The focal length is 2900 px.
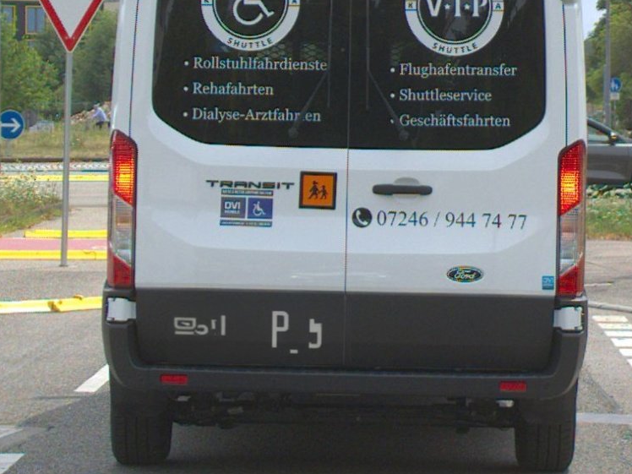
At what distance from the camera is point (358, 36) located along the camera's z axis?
36.9 feet

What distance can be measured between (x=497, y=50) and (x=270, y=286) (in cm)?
127

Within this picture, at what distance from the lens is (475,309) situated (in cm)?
1118

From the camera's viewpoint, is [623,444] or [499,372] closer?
[499,372]

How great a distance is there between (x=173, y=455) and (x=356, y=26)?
201cm

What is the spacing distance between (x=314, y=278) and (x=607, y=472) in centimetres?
211

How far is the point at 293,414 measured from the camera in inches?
478

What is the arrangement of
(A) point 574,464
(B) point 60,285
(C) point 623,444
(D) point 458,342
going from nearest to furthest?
(D) point 458,342, (A) point 574,464, (C) point 623,444, (B) point 60,285

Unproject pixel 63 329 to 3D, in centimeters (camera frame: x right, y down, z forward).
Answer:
(-176, 64, 2031)

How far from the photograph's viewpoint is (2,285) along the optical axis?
24.9 meters

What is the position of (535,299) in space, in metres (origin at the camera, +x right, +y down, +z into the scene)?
(0.85, 0.24, 11.19)

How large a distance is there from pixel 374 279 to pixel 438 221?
0.33 meters

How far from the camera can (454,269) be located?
11.2 meters

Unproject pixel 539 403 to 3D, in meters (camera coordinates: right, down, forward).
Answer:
(0.86, 0.63, 11.14)

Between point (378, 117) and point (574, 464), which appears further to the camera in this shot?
point (574, 464)

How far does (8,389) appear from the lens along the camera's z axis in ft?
53.3

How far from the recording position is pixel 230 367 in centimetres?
1124

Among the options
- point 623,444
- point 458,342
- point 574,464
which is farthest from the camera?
point 623,444

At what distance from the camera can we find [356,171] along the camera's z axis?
11.2 meters

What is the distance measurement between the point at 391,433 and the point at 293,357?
1202 mm

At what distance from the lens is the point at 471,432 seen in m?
12.3

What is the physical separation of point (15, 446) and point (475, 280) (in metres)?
3.25
